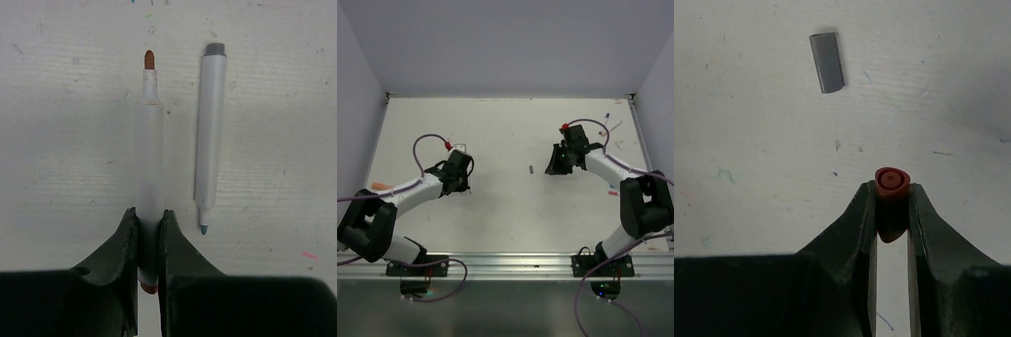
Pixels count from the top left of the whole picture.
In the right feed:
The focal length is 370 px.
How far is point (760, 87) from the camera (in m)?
0.222
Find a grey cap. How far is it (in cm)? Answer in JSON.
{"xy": [827, 62], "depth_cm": 18.9}
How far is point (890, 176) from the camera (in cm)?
13.4
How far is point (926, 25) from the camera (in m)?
0.169
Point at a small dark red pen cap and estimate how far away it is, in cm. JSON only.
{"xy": [892, 182], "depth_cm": 13.2}
